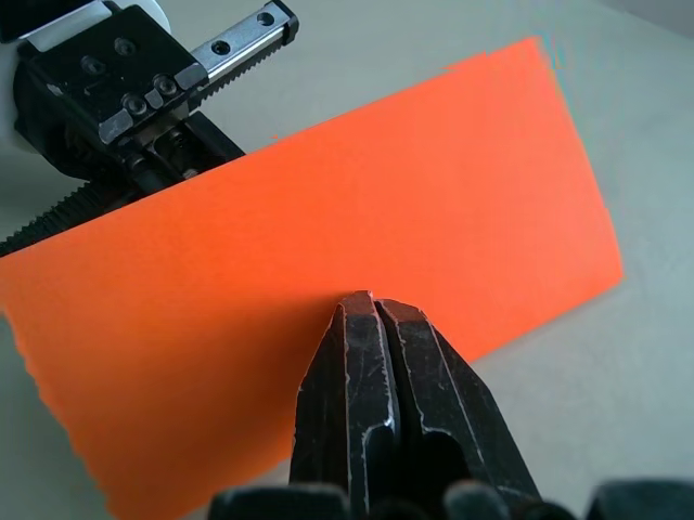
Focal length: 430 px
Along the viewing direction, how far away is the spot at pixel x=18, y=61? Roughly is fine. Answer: That's 12 cm.
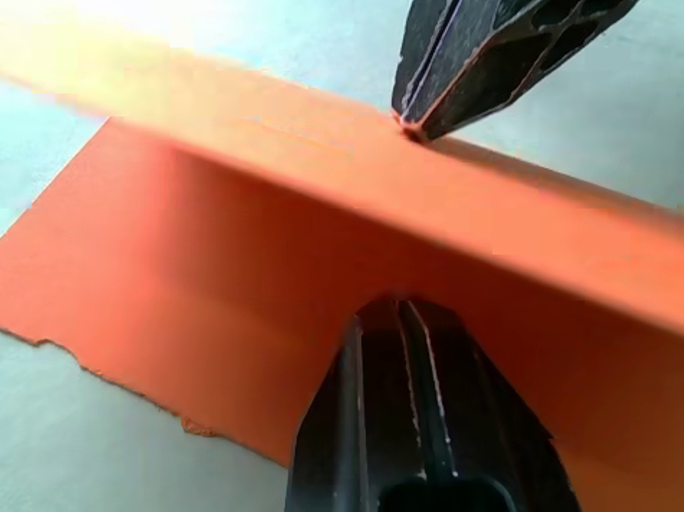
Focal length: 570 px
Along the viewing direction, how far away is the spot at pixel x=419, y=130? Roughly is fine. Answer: That's 9 cm.
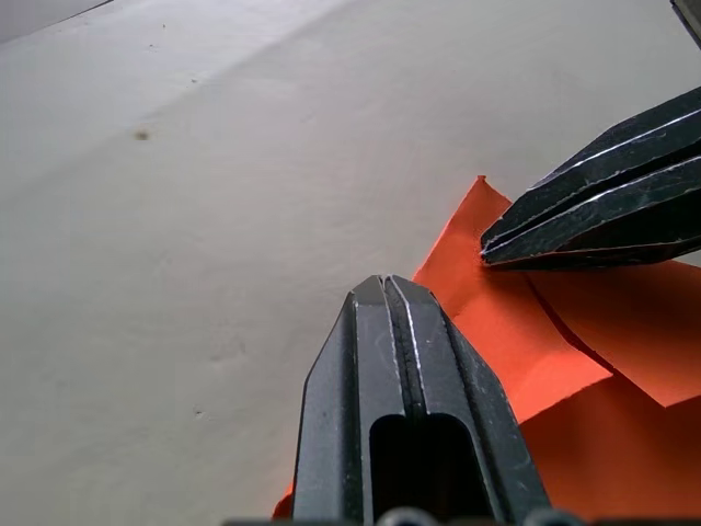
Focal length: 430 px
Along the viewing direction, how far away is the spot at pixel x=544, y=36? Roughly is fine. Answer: That's 17 cm.
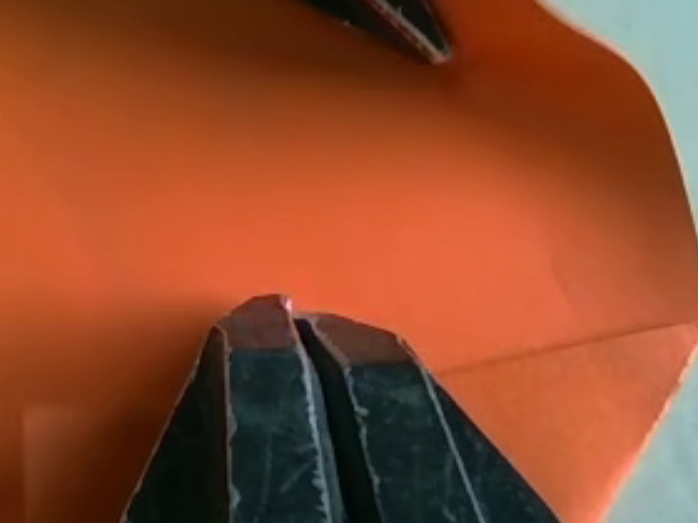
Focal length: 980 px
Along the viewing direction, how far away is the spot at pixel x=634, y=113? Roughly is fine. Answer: That's 12 cm.
